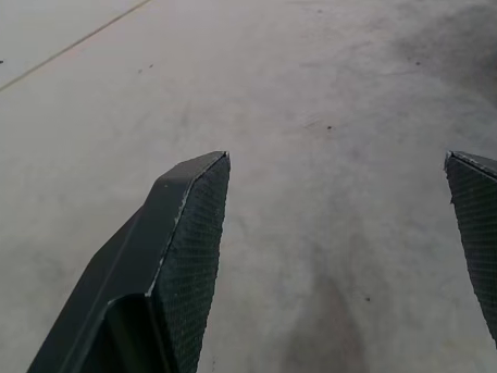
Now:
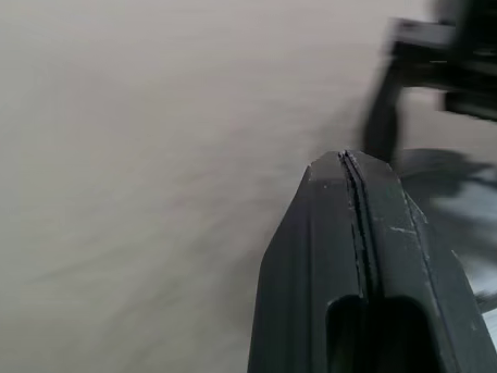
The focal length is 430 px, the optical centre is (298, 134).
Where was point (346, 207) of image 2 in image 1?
on the gripper
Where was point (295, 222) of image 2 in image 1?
on the gripper
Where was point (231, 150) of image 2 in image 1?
out of view
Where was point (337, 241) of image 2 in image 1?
on the gripper
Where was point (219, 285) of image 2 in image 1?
[411, 23]
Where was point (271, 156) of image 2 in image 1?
out of view
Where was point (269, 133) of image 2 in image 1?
out of view
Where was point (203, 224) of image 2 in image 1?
out of view
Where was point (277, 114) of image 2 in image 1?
out of view
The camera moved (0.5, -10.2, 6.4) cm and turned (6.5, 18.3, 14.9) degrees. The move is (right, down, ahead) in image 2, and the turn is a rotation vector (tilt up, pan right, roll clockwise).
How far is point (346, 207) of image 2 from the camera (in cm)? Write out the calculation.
Same point in image 1: it moves with the camera, so can't triangulate
Estimated depth ≈ 7.0 cm
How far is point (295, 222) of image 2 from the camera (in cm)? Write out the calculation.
Same point in image 1: it moves with the camera, so can't triangulate
Estimated depth ≈ 7.1 cm
